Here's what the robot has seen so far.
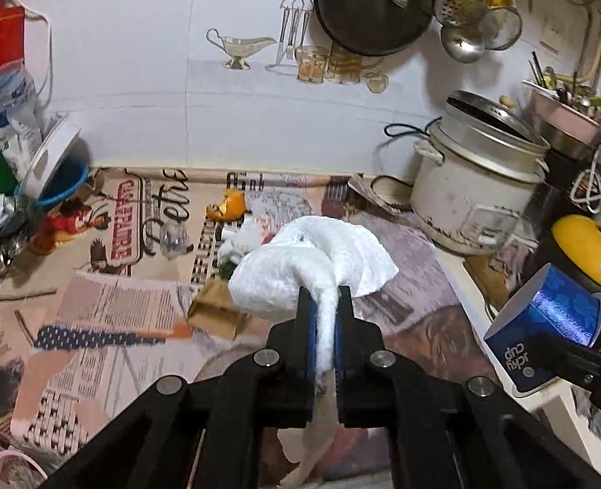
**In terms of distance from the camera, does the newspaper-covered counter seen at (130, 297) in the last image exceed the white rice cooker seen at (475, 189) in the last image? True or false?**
False

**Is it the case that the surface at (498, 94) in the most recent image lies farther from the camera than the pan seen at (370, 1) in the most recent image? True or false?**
True

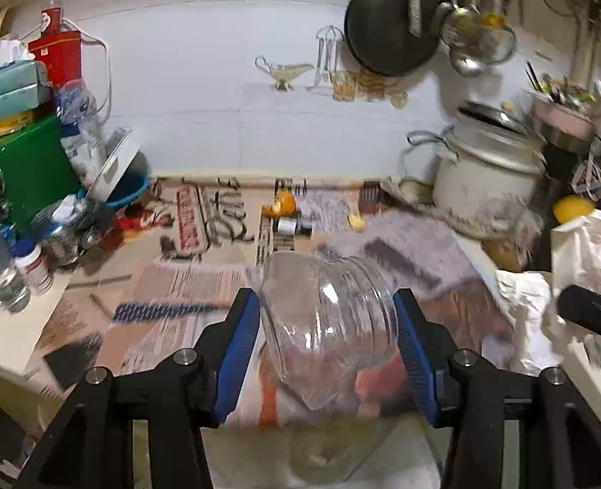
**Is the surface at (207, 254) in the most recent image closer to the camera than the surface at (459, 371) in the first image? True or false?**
False

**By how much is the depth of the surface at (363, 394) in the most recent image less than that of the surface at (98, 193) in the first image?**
219 mm

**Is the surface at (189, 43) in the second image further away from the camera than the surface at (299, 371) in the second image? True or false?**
True

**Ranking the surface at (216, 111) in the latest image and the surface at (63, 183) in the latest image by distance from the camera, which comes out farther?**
The surface at (216, 111) in the latest image

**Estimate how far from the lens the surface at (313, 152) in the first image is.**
663 mm

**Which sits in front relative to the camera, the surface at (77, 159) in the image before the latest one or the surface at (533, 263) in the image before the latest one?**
The surface at (533, 263) in the image before the latest one

